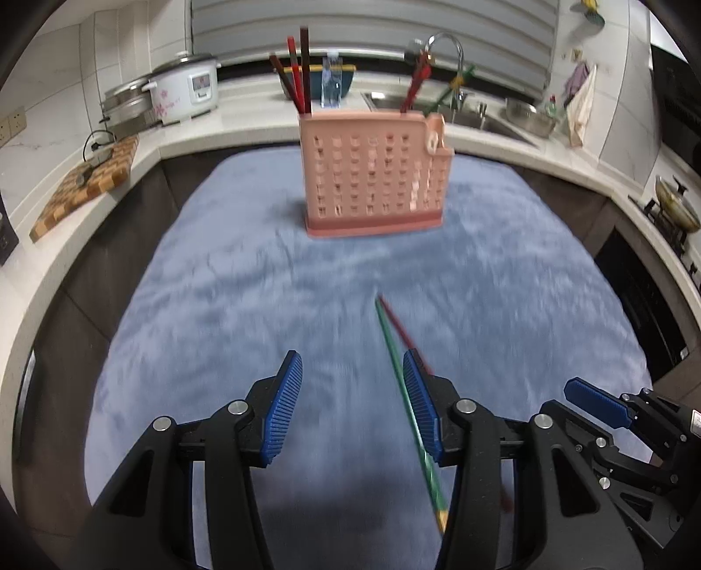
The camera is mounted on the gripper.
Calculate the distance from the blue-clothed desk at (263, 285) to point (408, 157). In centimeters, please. 21.3 centimeters
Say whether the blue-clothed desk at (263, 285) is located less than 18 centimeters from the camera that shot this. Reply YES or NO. NO
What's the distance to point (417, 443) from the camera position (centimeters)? 17.7 centimeters
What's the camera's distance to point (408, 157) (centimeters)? 27.6 centimeters
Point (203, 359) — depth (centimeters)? 20.9 centimeters
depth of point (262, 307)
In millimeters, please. 253 millimeters
